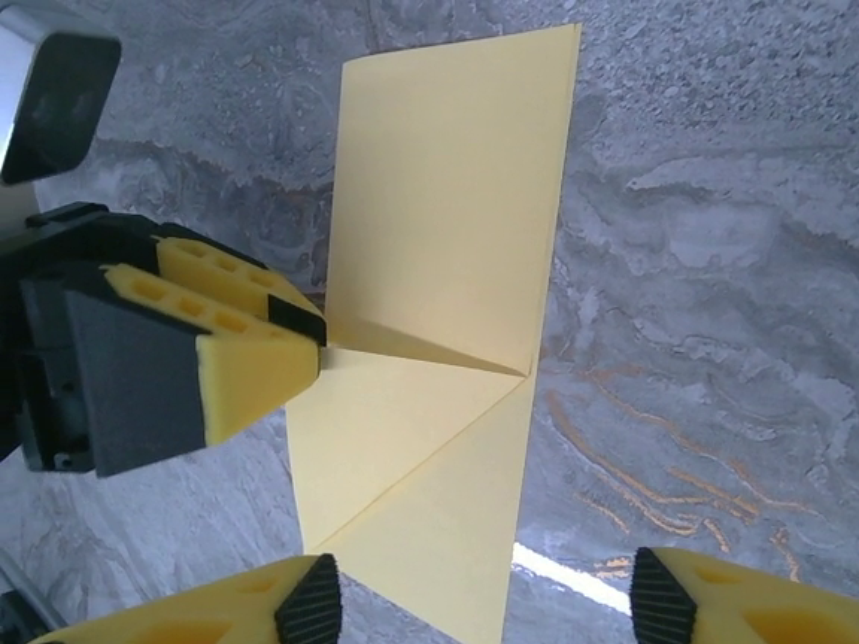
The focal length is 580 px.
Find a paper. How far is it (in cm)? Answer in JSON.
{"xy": [409, 431], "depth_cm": 20.1}
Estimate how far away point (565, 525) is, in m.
0.165
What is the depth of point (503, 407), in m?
0.177
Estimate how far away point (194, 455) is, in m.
0.294
